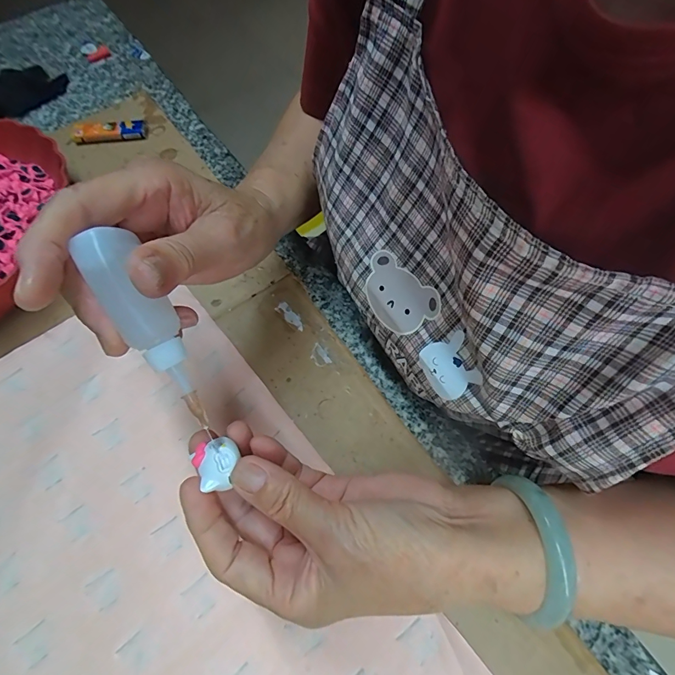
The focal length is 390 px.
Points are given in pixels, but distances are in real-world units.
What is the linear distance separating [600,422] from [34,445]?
354mm

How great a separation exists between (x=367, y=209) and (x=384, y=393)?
0.450 ft

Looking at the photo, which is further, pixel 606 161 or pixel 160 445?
pixel 160 445

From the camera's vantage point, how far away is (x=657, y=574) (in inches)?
6.83

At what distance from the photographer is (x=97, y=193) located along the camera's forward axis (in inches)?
6.18

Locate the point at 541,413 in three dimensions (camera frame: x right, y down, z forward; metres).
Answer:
(0.092, 0.034, 0.176)

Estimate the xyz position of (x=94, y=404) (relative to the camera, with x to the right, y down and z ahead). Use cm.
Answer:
(-18.4, 5.0, 29.5)

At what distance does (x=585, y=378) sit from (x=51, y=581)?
0.32 metres

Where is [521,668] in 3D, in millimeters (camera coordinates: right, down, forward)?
(100, 181, 213)

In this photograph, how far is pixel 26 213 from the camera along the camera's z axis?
0.37 metres

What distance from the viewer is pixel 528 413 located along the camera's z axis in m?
0.18

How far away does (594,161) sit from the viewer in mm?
143

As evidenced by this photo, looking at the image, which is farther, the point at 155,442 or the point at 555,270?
the point at 155,442

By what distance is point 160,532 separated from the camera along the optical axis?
0.26 meters

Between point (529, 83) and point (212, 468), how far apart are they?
0.21m

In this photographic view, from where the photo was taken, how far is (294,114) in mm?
331

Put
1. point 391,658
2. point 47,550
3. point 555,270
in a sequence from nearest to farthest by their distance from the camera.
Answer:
point 555,270 < point 391,658 < point 47,550

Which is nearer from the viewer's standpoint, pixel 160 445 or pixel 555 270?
pixel 555 270

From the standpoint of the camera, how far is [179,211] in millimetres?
184

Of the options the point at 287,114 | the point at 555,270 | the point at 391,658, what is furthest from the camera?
the point at 287,114

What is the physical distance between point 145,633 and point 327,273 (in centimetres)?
28.0

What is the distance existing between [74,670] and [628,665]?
0.31m

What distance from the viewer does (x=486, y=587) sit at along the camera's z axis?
0.17 metres
